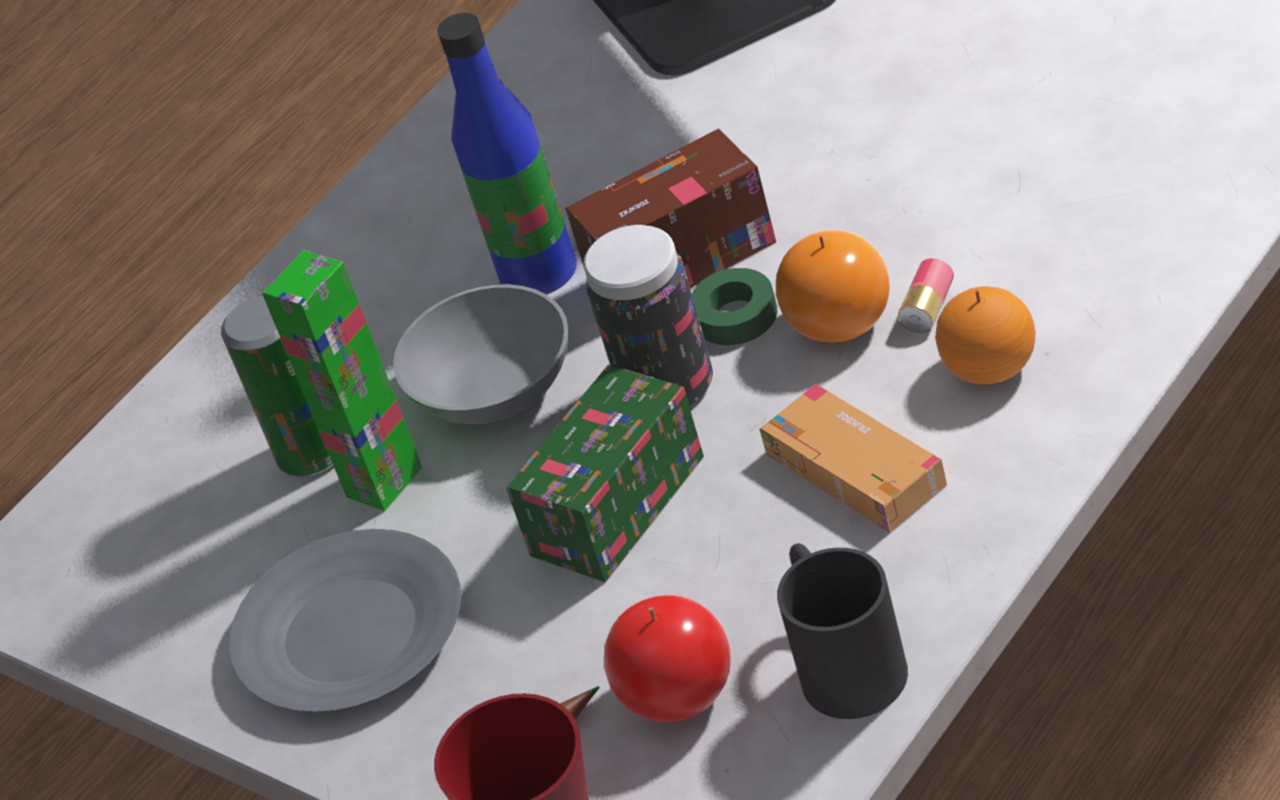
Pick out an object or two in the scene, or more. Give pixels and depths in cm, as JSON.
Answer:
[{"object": "box", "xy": [343, 379], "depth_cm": 200.0}, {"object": "jar", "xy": [647, 308], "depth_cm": 201.1}]

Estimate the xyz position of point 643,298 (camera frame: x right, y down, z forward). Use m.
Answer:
(0.002, -0.068, 2.010)

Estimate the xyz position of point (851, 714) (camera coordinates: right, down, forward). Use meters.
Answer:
(0.131, 0.195, 1.849)

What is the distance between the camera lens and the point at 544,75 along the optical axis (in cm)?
240.0

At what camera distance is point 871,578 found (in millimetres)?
1844

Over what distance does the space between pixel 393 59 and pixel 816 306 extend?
1.648 metres

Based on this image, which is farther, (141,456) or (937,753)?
(937,753)

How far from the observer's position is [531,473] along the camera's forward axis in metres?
1.972

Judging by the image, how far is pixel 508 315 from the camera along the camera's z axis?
2162mm

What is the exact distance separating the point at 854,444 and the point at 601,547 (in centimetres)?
18.2

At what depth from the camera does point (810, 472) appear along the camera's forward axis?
1.996 meters

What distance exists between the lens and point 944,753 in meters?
2.663

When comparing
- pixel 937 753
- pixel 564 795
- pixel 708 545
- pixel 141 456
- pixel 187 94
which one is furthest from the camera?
pixel 187 94

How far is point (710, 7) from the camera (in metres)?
2.399

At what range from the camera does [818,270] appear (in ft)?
6.731

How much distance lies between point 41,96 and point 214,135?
281 mm

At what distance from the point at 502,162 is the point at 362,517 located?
271 mm

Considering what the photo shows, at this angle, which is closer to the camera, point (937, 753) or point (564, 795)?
point (564, 795)
